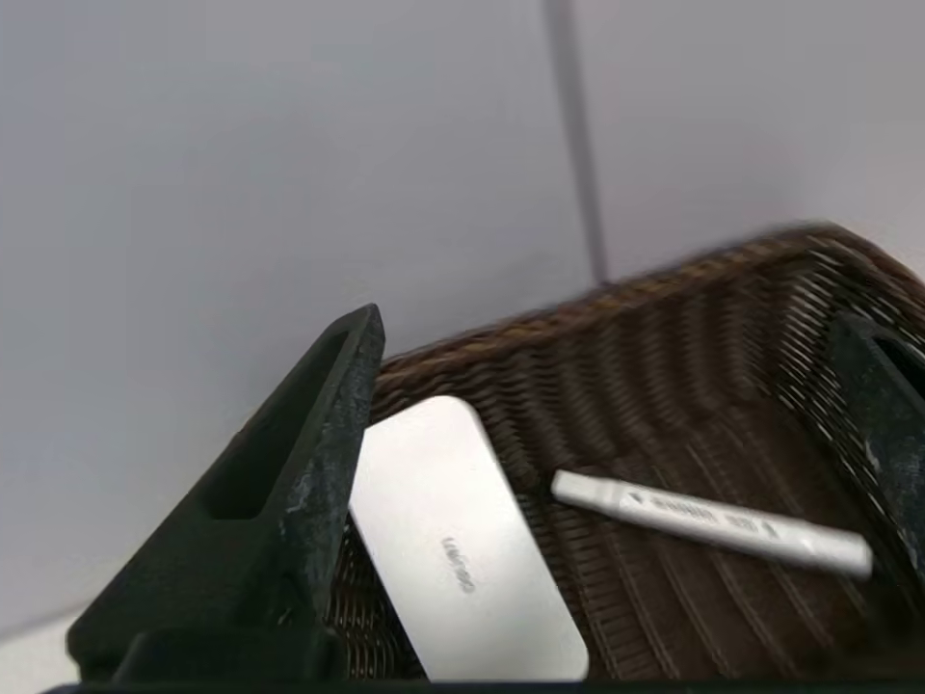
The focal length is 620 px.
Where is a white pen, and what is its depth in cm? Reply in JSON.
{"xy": [713, 521], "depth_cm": 27.9}
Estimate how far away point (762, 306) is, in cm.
29.5
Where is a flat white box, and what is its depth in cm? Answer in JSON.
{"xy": [465, 569], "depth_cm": 23.7}
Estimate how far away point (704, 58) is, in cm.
21.0
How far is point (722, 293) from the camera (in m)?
0.282
